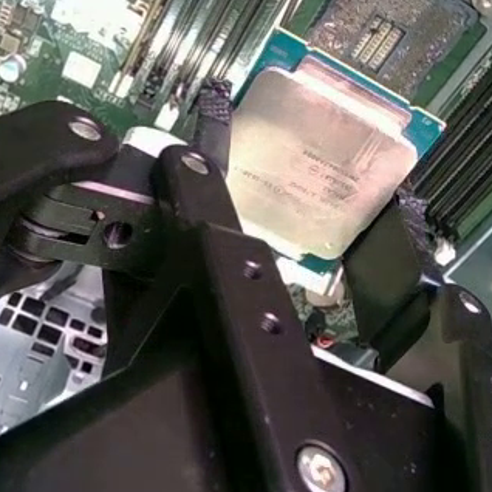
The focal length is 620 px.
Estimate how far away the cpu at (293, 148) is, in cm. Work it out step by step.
Real size ≈ 4.2 cm
Opposite edges: (233, 113), (387, 202)
Apparent size = √((387 - 233)² + (202 - 113)²) = 178 px
Distance from the camera = focal length · real size / apparent size = 620 · 4.2 / 178 = 14.6 cm
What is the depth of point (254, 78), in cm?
14.0
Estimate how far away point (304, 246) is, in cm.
15.5
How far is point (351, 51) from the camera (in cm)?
23.4
